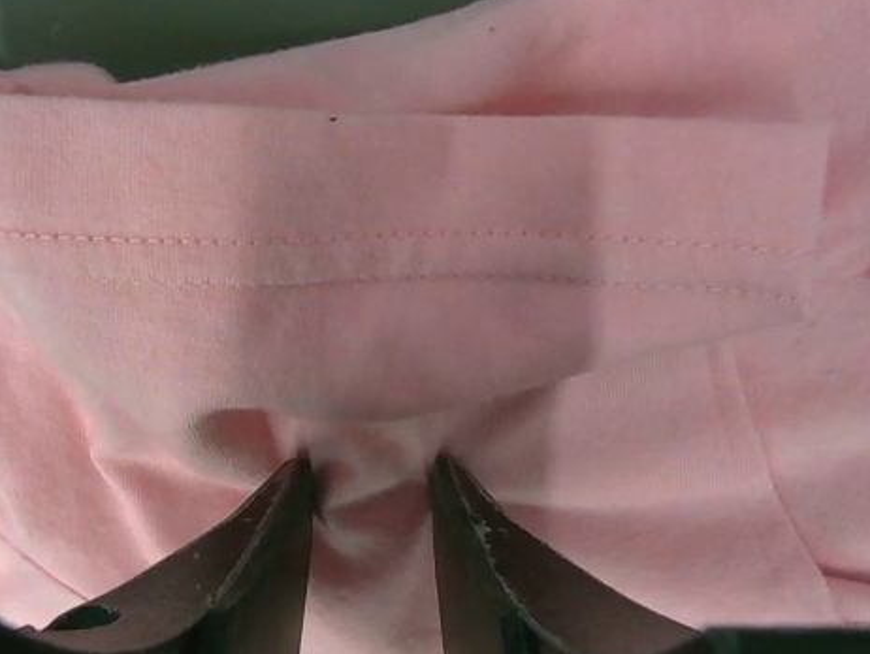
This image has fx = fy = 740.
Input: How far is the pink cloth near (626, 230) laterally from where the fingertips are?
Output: With respect to the gripper tips, the lateral displacement of the pink cloth is 4.2 centimetres to the right.
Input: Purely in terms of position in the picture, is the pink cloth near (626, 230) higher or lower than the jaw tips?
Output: The pink cloth near (626, 230) is higher in the picture.
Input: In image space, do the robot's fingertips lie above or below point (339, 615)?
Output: The robot's fingertips appear above point (339, 615) in the image.
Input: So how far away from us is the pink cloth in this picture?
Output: The pink cloth appears at a camera distance of 12.0 centimetres.
